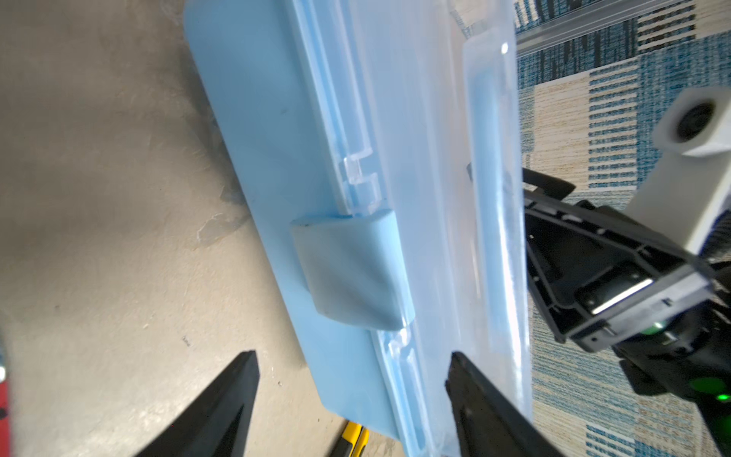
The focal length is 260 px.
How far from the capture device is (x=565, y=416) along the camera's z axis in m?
0.502

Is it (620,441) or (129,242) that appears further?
(620,441)

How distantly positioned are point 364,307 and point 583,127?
2.018ft

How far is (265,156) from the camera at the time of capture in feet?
0.405

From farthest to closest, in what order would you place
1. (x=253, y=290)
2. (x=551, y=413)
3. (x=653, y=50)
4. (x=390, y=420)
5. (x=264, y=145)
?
(x=551, y=413), (x=653, y=50), (x=253, y=290), (x=390, y=420), (x=264, y=145)

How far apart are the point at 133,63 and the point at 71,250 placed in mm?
88

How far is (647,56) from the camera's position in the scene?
0.435m

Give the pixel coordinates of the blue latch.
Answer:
(352, 272)

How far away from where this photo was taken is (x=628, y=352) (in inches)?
6.65

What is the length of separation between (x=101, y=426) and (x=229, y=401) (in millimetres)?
104

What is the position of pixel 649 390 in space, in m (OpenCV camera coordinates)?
(0.209, 0.111, 0.179)

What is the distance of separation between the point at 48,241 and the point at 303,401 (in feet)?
0.619

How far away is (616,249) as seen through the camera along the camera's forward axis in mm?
127

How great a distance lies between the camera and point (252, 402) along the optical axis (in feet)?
0.296

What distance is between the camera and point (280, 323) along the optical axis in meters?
0.192

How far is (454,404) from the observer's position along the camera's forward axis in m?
0.090

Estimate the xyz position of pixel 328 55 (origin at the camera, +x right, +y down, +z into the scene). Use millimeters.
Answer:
(-8, -55, 90)

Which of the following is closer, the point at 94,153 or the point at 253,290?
the point at 94,153
